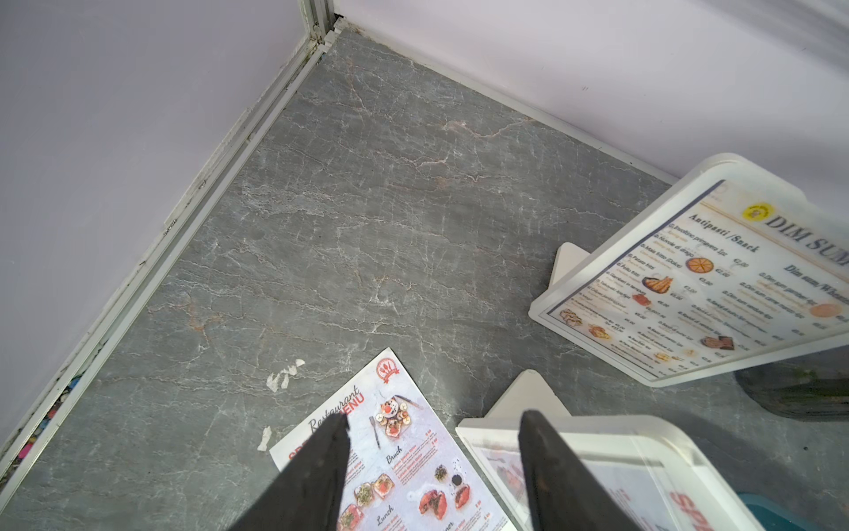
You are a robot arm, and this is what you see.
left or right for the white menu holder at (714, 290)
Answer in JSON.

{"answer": "right"}

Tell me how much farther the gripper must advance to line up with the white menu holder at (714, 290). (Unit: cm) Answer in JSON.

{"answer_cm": 13.4}

